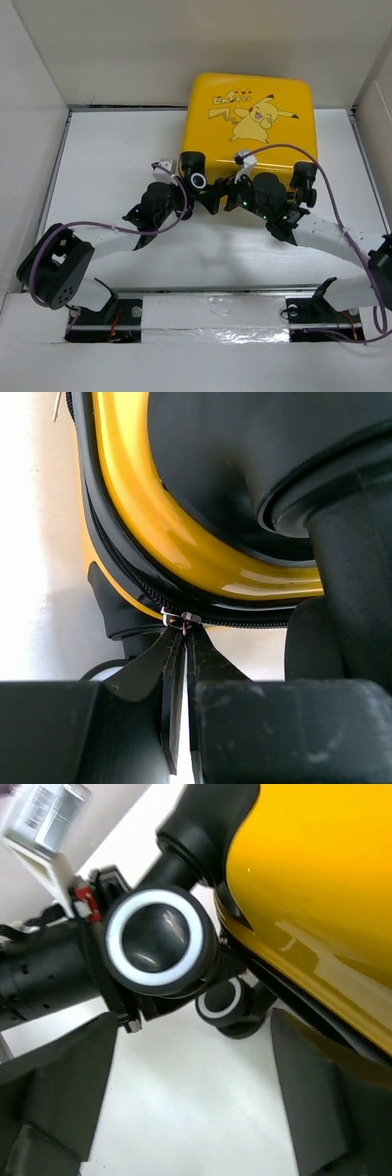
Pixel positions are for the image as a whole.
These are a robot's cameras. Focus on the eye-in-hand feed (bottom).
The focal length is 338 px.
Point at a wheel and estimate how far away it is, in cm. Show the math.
Pixel: (157, 942)
Endpoints: (157, 886), (163, 995)
Apparent span = sqrt((163 - 157)^2 + (995 - 886)^2) = 109 px
Actual span ≈ 5.2 cm
Distance from the camera = focal length * actual span / apparent span = 338 * 5.2 / 109 = 16.1 cm
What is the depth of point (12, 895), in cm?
61.1
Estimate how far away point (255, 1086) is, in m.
0.309
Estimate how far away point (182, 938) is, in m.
0.160
